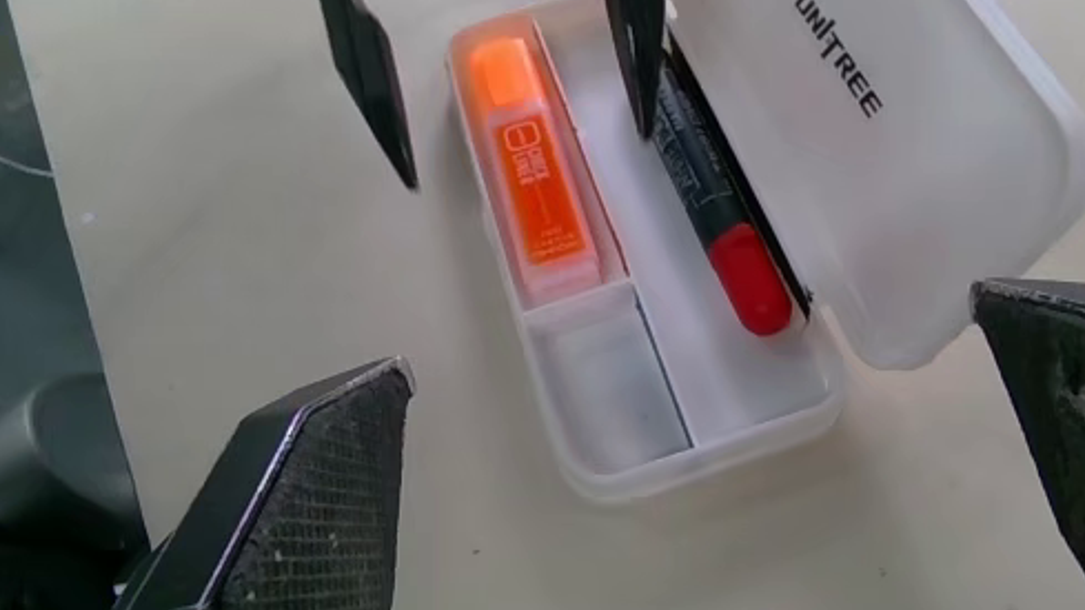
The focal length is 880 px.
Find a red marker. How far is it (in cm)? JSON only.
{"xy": [742, 262], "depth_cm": 26.9}
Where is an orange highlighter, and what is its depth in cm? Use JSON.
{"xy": [549, 231], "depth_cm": 28.3}
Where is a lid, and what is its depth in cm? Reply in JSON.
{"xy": [913, 151], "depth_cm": 23.5}
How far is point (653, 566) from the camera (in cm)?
23.7
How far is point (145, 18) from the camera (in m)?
0.363
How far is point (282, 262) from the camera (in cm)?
29.6
